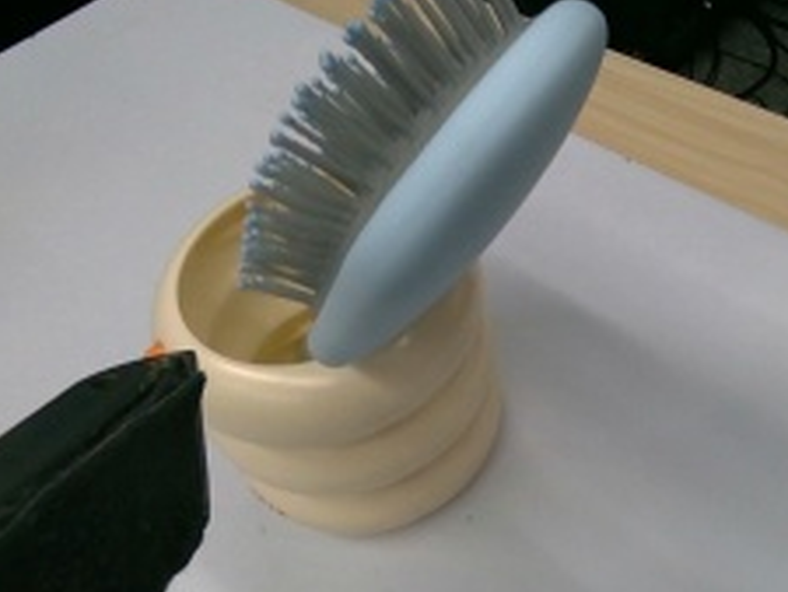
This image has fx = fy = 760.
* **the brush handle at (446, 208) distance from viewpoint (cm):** 12.0
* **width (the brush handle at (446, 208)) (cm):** 1.8
